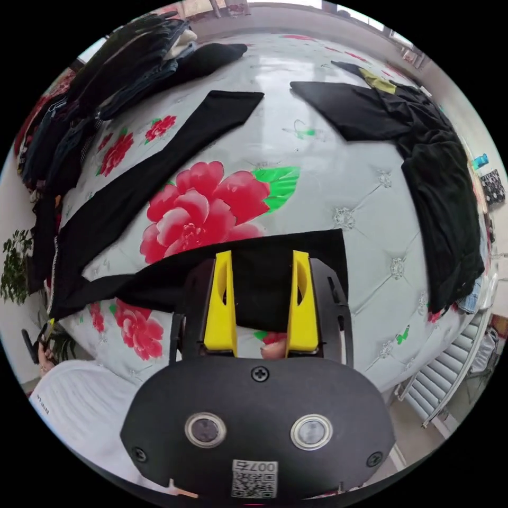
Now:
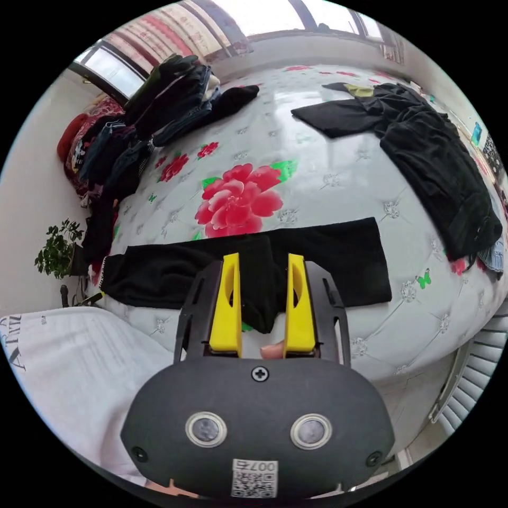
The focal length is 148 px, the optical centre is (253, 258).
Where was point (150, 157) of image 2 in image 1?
[96, 135]
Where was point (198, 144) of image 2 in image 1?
[150, 118]
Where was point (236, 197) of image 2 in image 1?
[198, 228]
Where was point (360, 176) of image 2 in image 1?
[377, 215]
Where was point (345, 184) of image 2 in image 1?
[359, 228]
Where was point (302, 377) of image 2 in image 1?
on the gripper
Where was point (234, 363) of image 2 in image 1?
on the gripper
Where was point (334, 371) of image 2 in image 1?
on the gripper
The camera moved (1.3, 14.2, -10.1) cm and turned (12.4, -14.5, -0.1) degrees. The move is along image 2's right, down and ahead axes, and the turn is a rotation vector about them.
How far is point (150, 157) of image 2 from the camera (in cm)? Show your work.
Match in image 1: (96, 135)
Lens distortion: too large to triangulate
Depth ~ 69.0 cm
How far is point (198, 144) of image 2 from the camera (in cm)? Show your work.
Match in image 1: (150, 118)
Lens distortion: too large to triangulate
Depth ~ 49.0 cm
